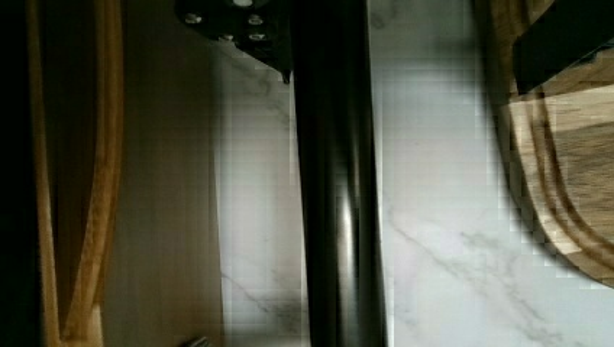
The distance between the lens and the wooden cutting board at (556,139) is 7.2 inches.
